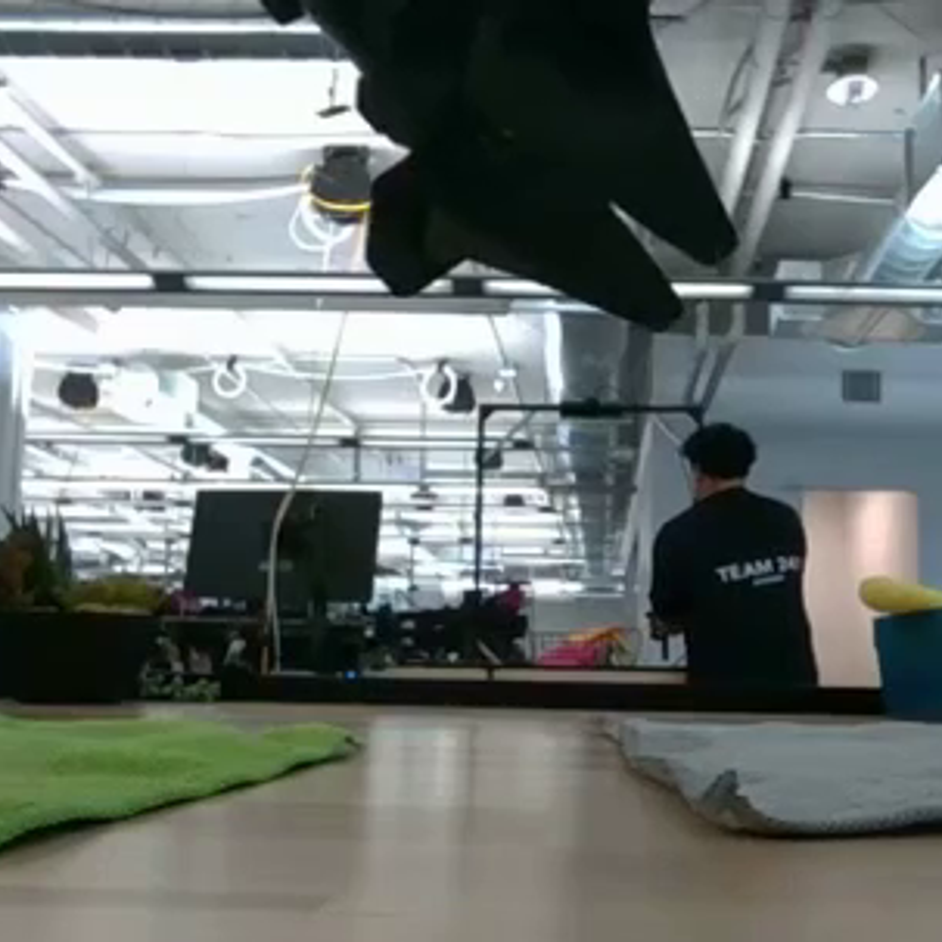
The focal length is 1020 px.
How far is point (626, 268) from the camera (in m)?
0.294
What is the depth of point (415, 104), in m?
0.290
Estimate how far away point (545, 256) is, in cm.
29.1
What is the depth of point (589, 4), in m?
0.244
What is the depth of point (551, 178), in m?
0.301
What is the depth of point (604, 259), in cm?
29.4
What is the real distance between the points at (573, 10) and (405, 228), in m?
0.099
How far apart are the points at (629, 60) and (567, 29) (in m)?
0.017
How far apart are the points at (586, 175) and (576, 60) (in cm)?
2.8
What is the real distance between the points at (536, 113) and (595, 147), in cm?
1.6
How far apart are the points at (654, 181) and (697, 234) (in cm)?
1.7
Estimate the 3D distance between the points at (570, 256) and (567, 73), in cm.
5.5
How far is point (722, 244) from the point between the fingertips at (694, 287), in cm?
2.1
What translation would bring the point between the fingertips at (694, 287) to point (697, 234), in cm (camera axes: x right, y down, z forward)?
-0.1, -0.7, -2.3
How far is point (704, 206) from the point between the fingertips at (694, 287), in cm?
2.6
